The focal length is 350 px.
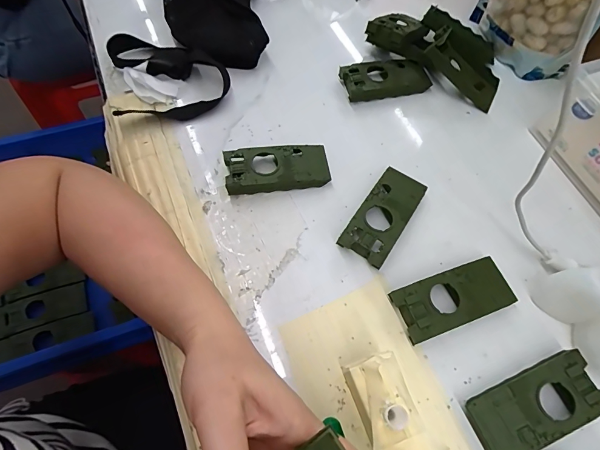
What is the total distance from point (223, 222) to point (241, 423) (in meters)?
0.21

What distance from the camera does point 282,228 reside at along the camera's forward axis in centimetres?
34.1

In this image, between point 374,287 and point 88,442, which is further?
point 88,442

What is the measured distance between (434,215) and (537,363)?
153 millimetres

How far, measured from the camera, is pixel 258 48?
422mm

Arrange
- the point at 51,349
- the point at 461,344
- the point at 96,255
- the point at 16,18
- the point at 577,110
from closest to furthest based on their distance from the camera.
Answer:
the point at 96,255 → the point at 461,344 → the point at 577,110 → the point at 51,349 → the point at 16,18

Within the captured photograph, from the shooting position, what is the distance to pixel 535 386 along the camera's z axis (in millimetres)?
273

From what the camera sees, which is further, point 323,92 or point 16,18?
point 16,18

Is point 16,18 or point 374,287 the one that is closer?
point 374,287

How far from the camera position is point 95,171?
1.002ft

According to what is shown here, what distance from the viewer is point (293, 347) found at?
0.29 metres

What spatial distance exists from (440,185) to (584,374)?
0.20 metres

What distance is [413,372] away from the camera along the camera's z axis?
28.9cm

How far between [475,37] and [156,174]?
0.43 m

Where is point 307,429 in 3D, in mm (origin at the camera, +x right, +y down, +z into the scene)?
(4, 107, 182)

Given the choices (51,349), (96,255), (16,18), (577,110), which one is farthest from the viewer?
(16,18)

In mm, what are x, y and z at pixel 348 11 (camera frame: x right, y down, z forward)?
(72, -316, 516)

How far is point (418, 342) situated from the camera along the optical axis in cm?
28.9

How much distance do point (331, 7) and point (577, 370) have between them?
1.741 ft

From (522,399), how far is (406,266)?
0.13 m

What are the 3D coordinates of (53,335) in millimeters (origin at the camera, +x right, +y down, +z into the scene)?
(-342, 153, 486)

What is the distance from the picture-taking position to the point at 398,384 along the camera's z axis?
25.4 cm

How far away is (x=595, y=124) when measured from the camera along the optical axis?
1.111ft
